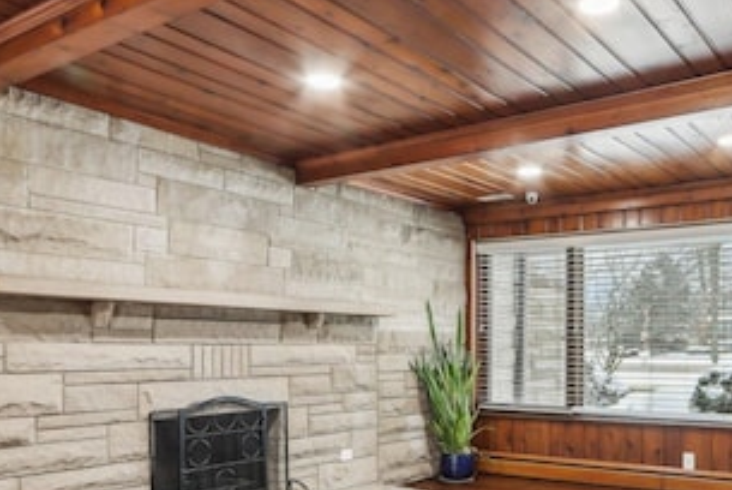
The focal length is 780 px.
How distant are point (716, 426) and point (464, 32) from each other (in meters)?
3.78

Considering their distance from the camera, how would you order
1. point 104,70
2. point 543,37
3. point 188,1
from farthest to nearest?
point 104,70
point 543,37
point 188,1

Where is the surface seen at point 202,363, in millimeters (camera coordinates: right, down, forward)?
(-925, 694, 4575)

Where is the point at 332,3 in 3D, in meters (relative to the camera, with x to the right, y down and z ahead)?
(-0.11, -0.87, 3.01)

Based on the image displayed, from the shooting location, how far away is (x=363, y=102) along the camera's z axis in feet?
13.5

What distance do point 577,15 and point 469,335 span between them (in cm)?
420

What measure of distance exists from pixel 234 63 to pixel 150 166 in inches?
42.4

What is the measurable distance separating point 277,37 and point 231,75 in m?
0.53

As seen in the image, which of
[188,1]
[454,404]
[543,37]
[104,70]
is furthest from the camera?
[454,404]

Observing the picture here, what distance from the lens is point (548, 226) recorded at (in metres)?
6.52

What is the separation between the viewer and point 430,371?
6272mm

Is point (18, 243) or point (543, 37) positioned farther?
point (18, 243)

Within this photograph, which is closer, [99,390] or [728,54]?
[728,54]

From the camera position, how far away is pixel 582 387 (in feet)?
20.5

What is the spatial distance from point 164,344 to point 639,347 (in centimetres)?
363

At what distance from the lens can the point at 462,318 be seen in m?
6.84

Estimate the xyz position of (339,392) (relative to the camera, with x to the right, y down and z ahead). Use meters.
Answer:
(-0.18, 1.05, 5.48)

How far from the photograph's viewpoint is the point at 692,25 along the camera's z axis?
3015 mm

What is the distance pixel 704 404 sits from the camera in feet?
18.3

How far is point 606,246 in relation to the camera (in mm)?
6221

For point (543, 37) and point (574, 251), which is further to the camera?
point (574, 251)

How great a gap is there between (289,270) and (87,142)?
1.54m

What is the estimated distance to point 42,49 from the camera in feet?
10.4
